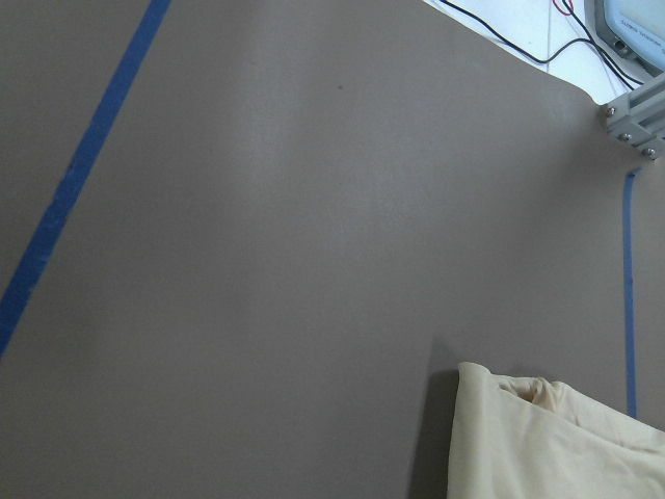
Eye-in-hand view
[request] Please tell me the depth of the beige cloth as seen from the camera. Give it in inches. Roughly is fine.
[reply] 12 in
